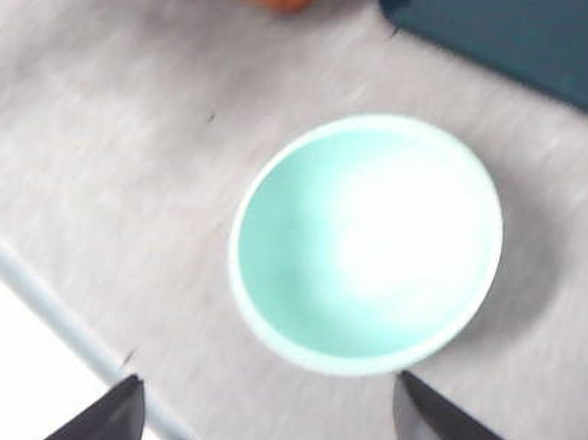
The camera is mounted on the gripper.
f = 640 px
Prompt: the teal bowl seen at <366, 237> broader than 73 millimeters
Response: Yes

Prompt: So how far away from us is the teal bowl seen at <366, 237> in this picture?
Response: 341 millimeters

